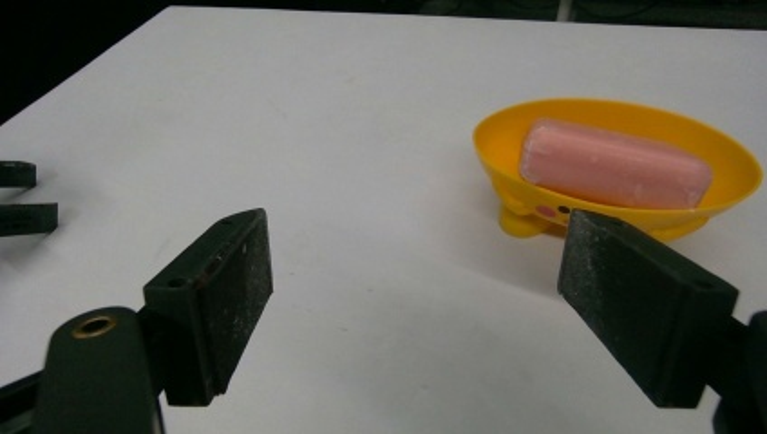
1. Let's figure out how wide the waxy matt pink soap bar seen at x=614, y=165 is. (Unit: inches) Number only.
1.2
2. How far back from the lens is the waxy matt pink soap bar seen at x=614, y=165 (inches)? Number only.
6.7
